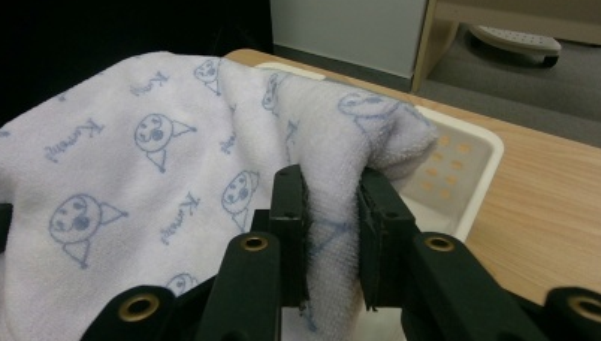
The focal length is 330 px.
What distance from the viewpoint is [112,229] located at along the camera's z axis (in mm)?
135

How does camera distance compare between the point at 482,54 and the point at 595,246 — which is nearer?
the point at 595,246

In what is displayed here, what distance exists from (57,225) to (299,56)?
1.516 m

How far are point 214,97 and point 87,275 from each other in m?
0.098

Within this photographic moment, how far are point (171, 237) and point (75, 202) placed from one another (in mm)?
40

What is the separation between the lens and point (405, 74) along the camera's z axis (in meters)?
1.351

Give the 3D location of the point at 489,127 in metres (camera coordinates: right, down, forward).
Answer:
(0.199, -0.045, 0.342)

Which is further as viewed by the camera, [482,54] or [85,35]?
[482,54]

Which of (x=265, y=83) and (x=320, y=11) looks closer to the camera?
(x=265, y=83)

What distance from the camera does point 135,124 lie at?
157mm

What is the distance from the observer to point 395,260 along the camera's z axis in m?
0.076

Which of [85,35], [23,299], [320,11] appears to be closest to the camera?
[23,299]

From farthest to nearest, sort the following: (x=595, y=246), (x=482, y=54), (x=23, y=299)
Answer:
(x=482, y=54)
(x=595, y=246)
(x=23, y=299)

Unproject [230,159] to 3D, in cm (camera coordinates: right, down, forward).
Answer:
(-3.2, -0.5, 15.0)

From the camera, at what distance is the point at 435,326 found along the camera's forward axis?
6.4 cm

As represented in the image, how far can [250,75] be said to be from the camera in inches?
6.66

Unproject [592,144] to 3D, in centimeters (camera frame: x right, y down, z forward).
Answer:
(100.4, -9.0, 111.5)

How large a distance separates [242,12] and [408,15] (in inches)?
23.65

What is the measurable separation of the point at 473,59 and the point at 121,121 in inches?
67.95

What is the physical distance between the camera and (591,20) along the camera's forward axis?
95.9 centimetres

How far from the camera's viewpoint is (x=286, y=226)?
76 mm

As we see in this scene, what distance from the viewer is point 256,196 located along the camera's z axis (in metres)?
0.125

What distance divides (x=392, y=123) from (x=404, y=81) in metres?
1.384
